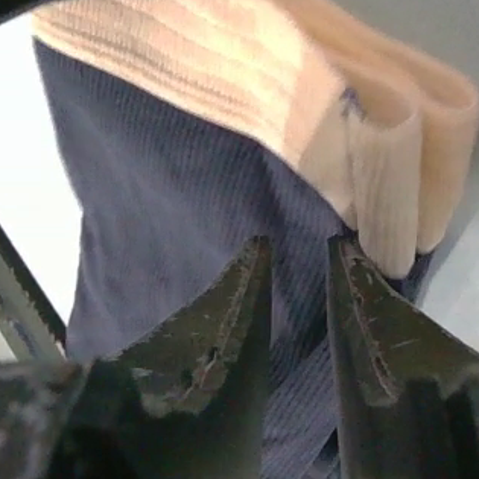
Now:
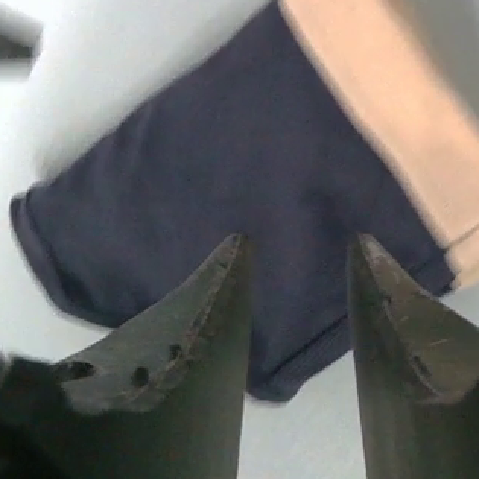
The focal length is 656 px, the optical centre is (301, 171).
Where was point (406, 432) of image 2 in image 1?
on the gripper
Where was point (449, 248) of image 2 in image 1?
hidden
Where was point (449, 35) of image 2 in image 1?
out of view
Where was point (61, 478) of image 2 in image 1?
on the gripper
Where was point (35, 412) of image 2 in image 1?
on the gripper
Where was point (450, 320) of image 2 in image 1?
on the gripper
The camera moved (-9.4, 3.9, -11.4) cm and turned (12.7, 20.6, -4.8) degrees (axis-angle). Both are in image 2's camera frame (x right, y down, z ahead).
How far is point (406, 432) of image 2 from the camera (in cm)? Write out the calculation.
Match in image 1: it moves with the camera, so can't triangulate
Estimated depth: about 6.7 cm
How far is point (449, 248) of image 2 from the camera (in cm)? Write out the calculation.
Match in image 1: hidden, so can't triangulate
Estimated depth: about 24.5 cm
